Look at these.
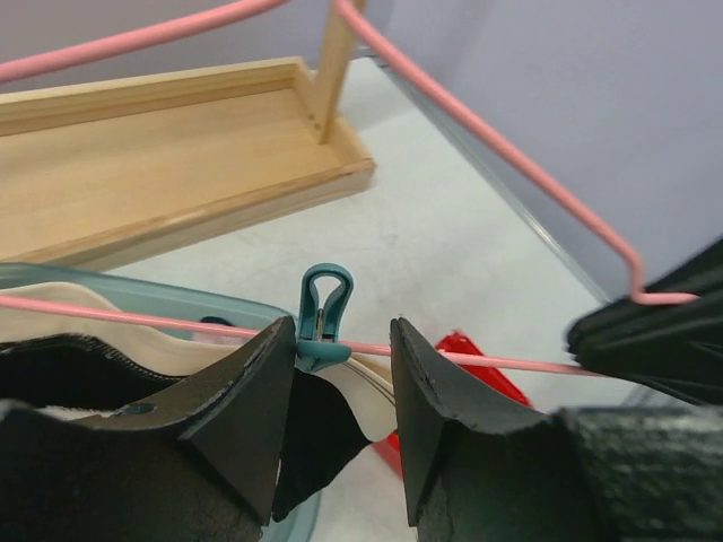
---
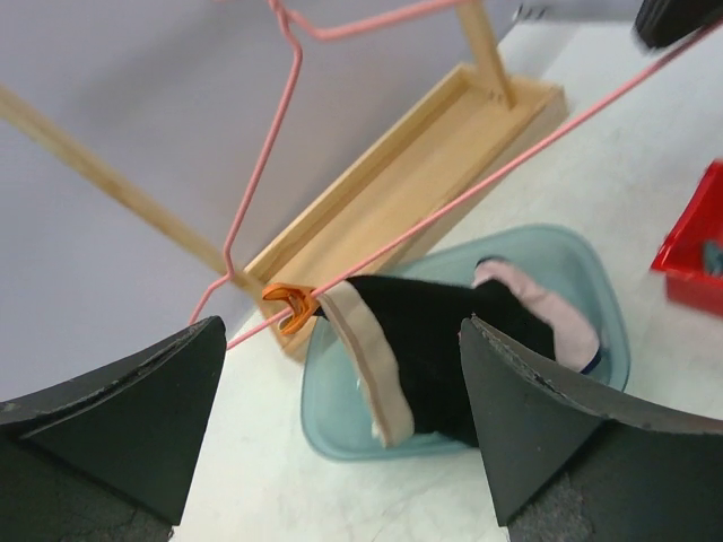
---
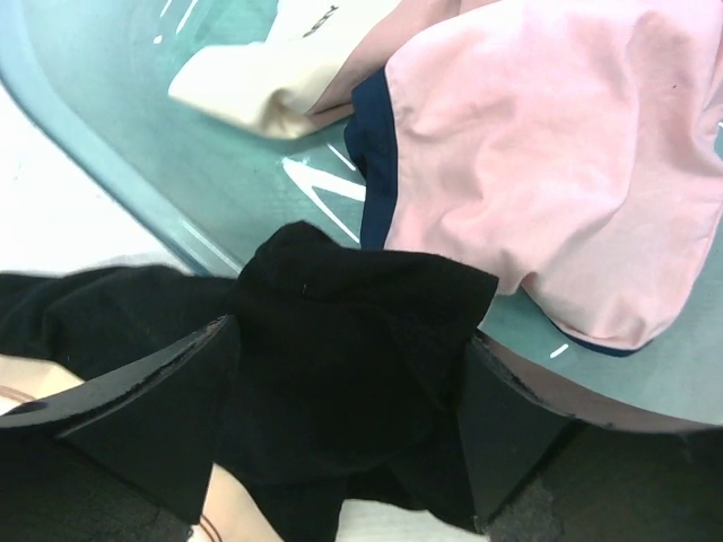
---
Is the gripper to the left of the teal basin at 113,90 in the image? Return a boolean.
False

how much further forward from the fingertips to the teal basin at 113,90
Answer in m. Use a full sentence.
The forward offset of the teal basin at 113,90 from the gripper's fingertips along the gripper's axis is 0.150 meters.

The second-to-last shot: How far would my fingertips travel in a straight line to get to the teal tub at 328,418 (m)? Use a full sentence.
The straight-line distance between the gripper tips and the teal tub at 328,418 is 0.425 meters.

